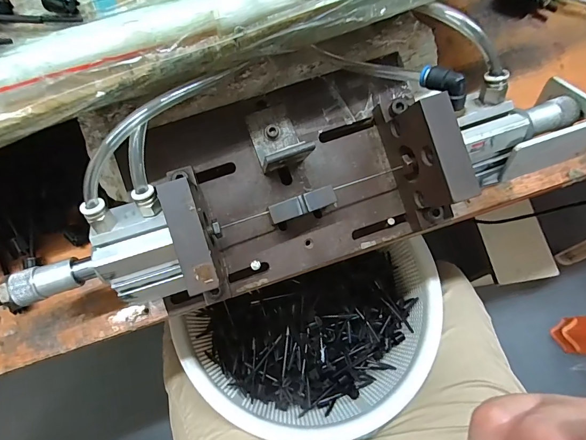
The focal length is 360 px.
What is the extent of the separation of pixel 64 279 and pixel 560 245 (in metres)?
1.277

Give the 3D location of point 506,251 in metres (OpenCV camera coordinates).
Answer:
(0.513, 0.076, 0.898)

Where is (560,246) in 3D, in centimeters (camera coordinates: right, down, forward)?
(77.7, 7.8, 109.8)

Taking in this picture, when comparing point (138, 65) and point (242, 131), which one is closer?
point (138, 65)

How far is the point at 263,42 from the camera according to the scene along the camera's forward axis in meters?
0.219

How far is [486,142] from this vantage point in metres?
0.248

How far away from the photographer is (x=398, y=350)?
20.09 inches

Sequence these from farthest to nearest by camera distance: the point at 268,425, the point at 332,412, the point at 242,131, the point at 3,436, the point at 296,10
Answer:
the point at 3,436, the point at 332,412, the point at 268,425, the point at 242,131, the point at 296,10

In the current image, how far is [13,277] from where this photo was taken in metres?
0.227

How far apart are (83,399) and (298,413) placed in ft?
2.572

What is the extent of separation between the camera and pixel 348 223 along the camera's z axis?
11.64 inches

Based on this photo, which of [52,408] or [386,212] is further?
[52,408]

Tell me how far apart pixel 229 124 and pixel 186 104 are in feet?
0.142

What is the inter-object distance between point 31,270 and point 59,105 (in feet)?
0.378

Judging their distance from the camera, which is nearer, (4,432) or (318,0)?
(318,0)

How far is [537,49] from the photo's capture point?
0.388 m

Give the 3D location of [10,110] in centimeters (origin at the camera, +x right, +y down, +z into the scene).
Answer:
(-16.0, -6.2, 19.0)

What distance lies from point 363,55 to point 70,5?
0.228 metres

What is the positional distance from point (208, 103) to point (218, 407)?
35.4 centimetres

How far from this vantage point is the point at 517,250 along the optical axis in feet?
2.946

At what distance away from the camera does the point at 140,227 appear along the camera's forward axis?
22.0 cm

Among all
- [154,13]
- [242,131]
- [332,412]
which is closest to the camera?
[154,13]

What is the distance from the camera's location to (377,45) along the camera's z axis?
12.62 inches
